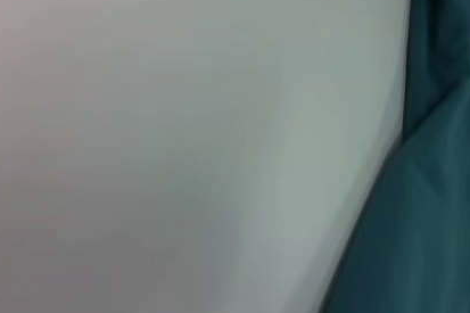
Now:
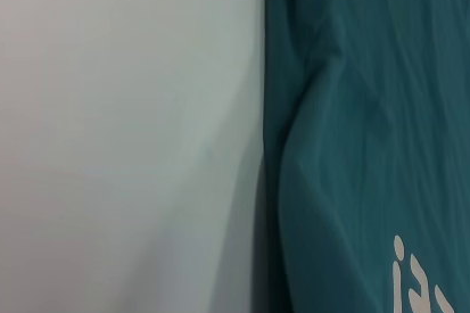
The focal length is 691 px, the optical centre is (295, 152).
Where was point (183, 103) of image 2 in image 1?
[351, 104]
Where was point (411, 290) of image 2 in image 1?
out of view
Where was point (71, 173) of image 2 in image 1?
[281, 148]
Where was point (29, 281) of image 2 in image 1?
[254, 224]
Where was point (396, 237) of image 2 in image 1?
out of view
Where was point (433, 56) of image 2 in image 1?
out of view
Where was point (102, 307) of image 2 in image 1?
[294, 255]
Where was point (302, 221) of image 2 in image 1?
[433, 216]
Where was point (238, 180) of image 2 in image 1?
[383, 174]
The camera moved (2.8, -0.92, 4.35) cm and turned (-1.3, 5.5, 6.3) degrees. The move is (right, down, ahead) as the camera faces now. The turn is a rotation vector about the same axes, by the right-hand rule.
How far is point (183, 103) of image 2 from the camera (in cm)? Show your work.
Same point in image 1: (351, 104)
Lens distortion: small
Without the rotation = (351, 104) rotated by (1.3, -5.5, -6.3) degrees = (278, 86)
Parallax in x = 278 - 183 = 95 px
Pixels from centre = 278 - 295 = -17 px
Depth = (focal length × move right - pixels from centre × move ahead) / parallax = (691 × 2.8 - (-17) × 4.35) / 95 = (1934.8 - (-73.95)) / 95 = 2008.75 / 95 = 21.1 cm
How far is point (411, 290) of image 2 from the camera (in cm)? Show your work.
Same point in image 1: out of view, so can't triangulate
Estimated depth ≈ 36.3 cm
